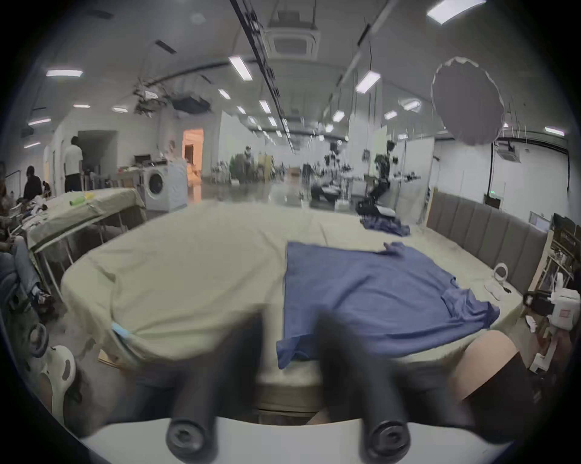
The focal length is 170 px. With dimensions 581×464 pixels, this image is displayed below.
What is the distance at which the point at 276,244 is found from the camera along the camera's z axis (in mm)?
617

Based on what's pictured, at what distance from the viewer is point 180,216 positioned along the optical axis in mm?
810

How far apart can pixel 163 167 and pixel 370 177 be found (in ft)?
13.692

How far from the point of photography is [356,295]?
1.271 feet

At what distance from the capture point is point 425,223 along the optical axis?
1.302m

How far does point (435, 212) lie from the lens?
114.9cm

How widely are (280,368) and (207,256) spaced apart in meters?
0.396

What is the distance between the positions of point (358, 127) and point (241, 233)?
22.270 ft

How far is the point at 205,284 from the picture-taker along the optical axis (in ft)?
1.197

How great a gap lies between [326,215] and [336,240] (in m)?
0.439

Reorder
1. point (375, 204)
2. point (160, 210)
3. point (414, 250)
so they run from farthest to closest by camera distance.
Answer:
point (375, 204), point (160, 210), point (414, 250)

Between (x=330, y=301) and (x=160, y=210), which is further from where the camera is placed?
(x=160, y=210)

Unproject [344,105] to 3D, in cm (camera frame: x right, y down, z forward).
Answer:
(243.6, -577.9, 613.0)

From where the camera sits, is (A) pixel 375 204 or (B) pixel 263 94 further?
(B) pixel 263 94

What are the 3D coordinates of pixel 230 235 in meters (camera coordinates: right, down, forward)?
(-0.236, 0.009, 0.652)

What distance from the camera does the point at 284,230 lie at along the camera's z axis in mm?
762

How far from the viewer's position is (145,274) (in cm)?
34.0

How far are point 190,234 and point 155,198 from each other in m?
2.464

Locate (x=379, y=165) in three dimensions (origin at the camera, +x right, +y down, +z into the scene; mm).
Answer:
(1581, -1195, 2645)

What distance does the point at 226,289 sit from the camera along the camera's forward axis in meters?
0.361

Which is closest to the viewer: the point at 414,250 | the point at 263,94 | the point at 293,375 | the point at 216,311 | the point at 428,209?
the point at 293,375

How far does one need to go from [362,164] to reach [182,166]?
19.077 feet

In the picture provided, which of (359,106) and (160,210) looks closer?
(160,210)
